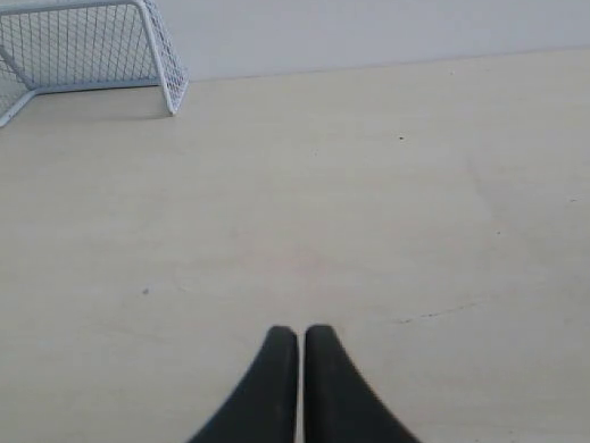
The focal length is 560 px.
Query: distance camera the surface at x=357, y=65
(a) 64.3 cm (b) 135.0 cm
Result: a
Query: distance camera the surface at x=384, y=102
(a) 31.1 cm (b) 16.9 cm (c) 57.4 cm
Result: c
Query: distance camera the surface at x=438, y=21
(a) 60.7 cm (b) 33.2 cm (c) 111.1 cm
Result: a
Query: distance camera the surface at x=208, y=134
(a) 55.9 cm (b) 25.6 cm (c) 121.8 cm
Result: a
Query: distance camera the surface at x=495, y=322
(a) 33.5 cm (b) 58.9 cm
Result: a
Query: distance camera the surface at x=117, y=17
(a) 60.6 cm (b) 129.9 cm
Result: a
